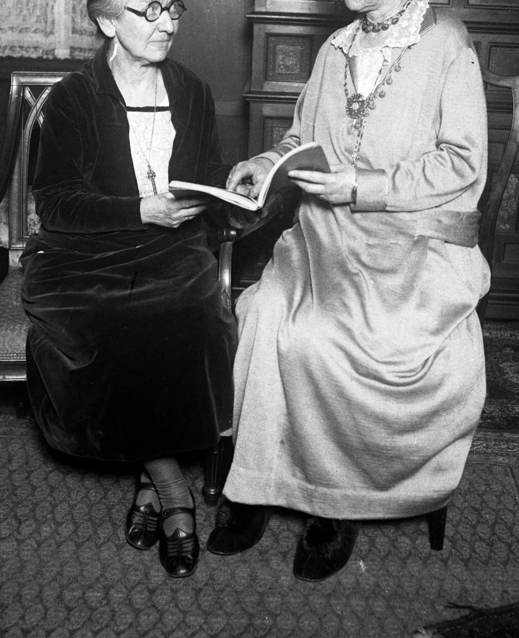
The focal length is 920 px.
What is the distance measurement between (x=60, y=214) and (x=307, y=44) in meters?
1.91

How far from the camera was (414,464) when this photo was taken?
8.16 ft

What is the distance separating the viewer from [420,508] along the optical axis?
101 inches

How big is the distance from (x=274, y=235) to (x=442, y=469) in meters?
1.36

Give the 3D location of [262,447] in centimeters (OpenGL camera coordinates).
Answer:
(1, -35, -255)

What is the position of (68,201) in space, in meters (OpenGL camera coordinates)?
(-0.54, 0.33, -2.57)

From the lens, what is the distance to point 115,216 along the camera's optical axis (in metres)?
2.52

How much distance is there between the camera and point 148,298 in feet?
8.19

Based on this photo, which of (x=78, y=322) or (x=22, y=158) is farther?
(x=22, y=158)

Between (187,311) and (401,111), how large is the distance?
31.5 inches

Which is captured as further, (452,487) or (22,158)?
(22,158)

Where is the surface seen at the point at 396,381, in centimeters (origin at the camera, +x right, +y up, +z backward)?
(35, -16, -238)

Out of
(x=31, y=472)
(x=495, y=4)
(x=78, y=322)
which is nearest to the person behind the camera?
(x=78, y=322)

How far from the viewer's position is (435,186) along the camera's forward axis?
242cm

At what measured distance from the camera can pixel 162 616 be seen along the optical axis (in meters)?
2.36

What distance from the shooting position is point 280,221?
324 centimetres

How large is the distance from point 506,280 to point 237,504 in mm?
2223

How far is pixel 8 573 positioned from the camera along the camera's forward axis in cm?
250

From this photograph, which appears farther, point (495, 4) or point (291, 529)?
point (495, 4)

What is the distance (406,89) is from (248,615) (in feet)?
4.71

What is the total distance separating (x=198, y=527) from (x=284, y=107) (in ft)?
6.85

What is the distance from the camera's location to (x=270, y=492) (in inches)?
102

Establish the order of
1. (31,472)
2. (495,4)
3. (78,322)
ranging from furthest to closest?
(495,4), (31,472), (78,322)
